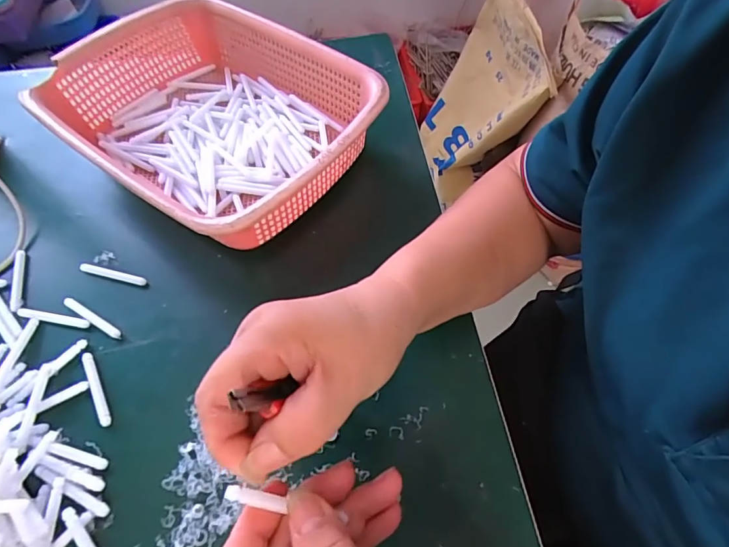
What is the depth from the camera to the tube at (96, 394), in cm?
31.5
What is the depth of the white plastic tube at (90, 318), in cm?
34.6
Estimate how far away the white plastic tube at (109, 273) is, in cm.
36.9
